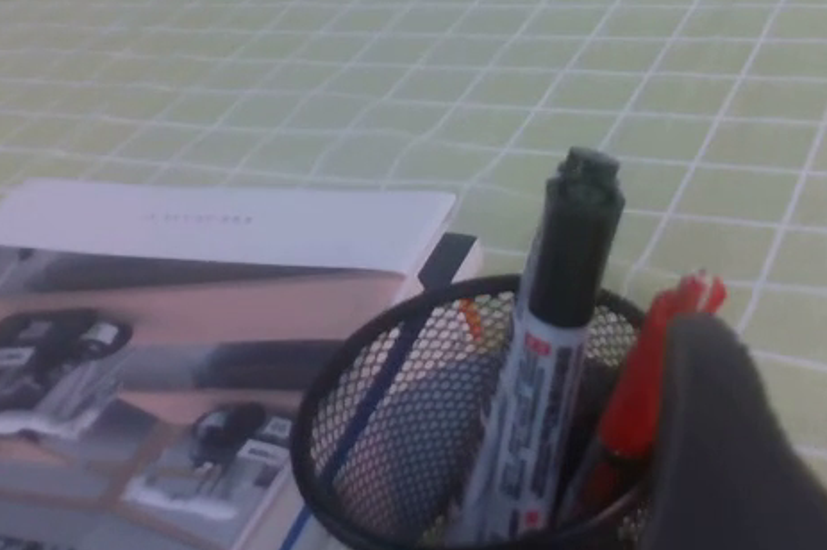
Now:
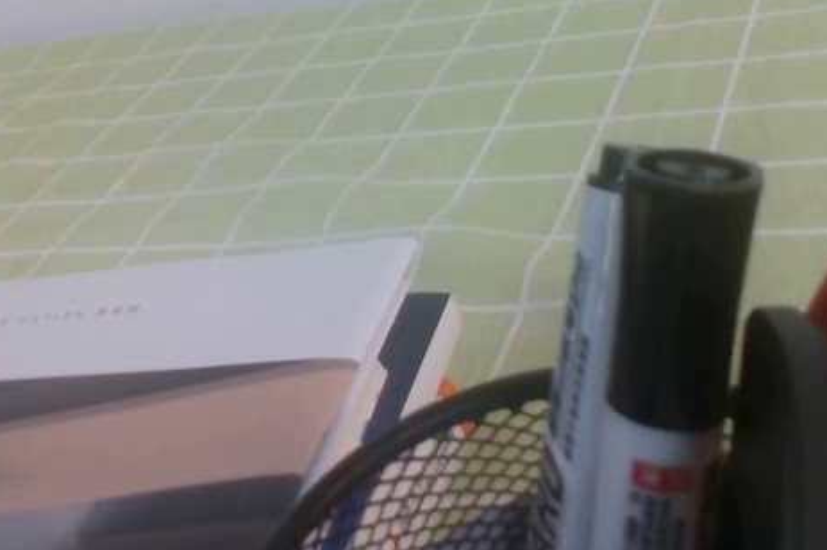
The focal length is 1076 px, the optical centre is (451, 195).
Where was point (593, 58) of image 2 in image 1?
[624, 59]
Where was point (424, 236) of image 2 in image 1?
[465, 191]
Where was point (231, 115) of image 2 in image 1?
[321, 68]
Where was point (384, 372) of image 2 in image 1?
[422, 285]
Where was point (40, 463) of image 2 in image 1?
[181, 315]
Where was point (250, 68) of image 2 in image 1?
[340, 28]
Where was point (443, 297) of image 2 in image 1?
[471, 239]
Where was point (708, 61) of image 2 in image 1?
[715, 75]
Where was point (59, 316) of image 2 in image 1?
[193, 218]
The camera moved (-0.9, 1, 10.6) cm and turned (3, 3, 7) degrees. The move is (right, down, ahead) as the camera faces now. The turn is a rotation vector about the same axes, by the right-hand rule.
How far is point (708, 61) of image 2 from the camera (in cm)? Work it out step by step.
Same point in image 1: (715, 75)
Lens distortion: small
Without the rotation = (715, 75) rotated by (-3, -3, -7) degrees = (642, 105)
Disparity in x = 642 − 708 = -66 px
Pixels from centre = 642 − 451 = 191 px
Depth = (focal length × move right − pixels from centre × move ahead) ÷ disparity = (1076 × (-0.9) − 191 × 10.6) ÷ (-66) = (-968.4 − 2024.6) ÷ (-66) = -2993 ÷ (-66) = 45.3 cm
